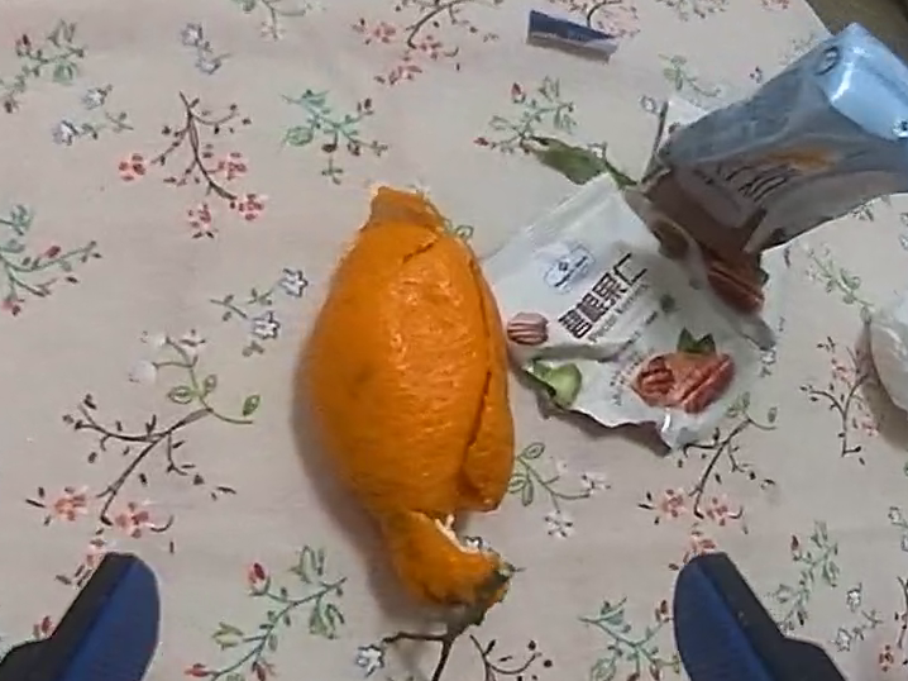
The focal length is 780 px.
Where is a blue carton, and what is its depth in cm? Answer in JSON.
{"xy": [815, 157], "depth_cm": 20.9}
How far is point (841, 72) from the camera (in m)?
0.177
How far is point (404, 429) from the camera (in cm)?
20.0
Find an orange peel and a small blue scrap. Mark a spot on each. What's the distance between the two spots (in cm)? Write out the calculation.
Orange peel: pixel (416, 379), depth ≈ 20.2 cm
Small blue scrap: pixel (574, 33), depth ≈ 31.8 cm
Gap in the image plane ≈ 16.6 cm
Depth gap = 31.8 − 20.2 = 11.6 cm
Straight-line distance = √(gap in the image plane² + depth gap²) = √(16.6² + 11.6²) = 20.3 cm
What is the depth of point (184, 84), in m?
0.266
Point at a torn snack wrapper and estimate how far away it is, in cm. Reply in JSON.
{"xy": [625, 347], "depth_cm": 25.8}
